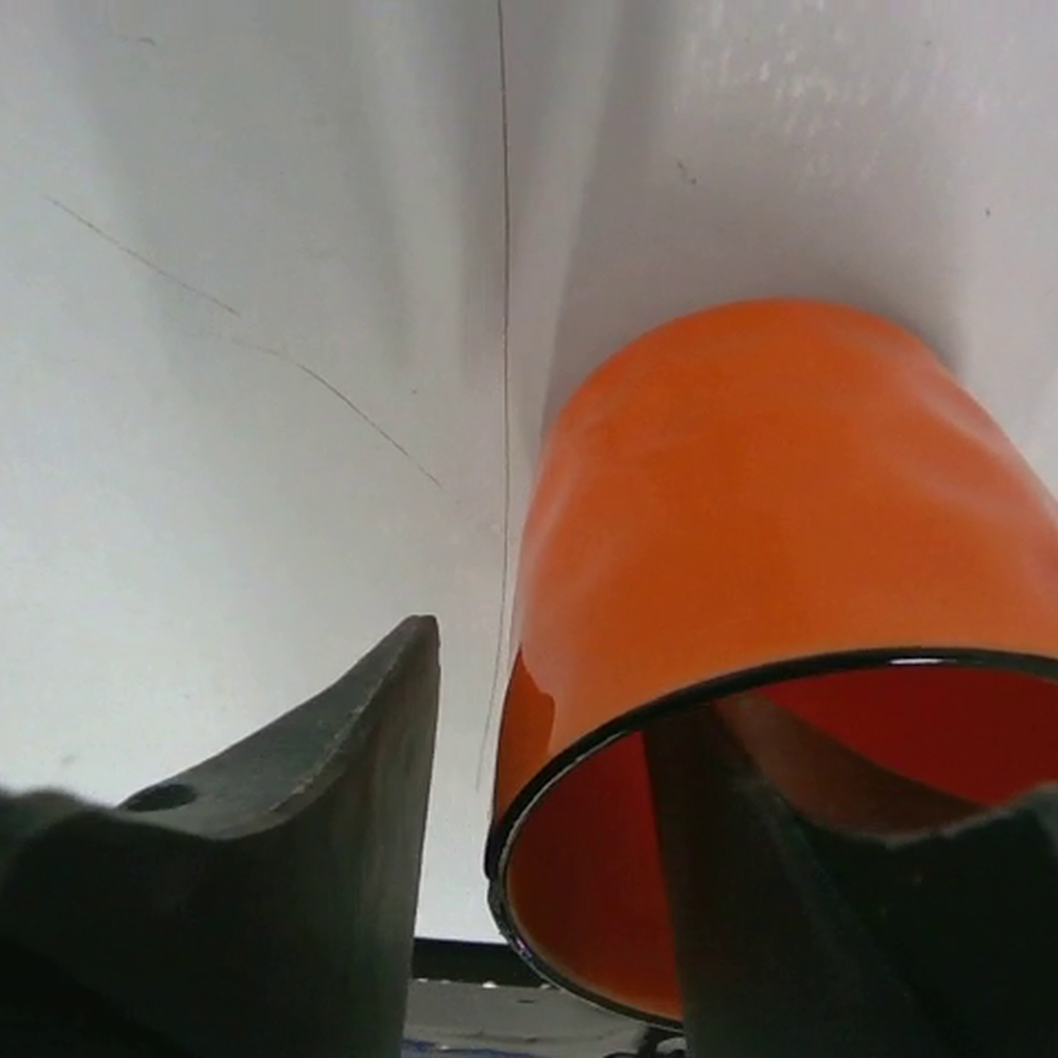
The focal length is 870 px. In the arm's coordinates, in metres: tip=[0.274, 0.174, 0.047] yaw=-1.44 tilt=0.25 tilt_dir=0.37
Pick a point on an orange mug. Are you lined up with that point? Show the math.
Orange mug: pixel (785, 523)
Spot straight below the gripper: (536, 631)
Error right in the picture: about 0.030 m
Error up in the picture: about 0.049 m
Picture right, in the arm's axes = (cos(yaw), sin(yaw)) = (cos(-1.44), sin(-1.44)) = (0.130, -0.991)
Picture up, in the arm's axes = (-sin(yaw), cos(yaw)) = (0.991, 0.130)
Move = error right * picture right + error up * picture up = 0.030 * (0.130, -0.991) + 0.049 * (0.991, 0.130) = (0.052, -0.023) m
New position = tip + move = (0.274, 0.174) + (0.052, -0.023) = (0.326, 0.151) m
Length of the move = sqrt(0.052^2 + (-0.023)^2) = 0.057 m
Lined up (within 0.02 m)? 0.057 >= 0.02, so no
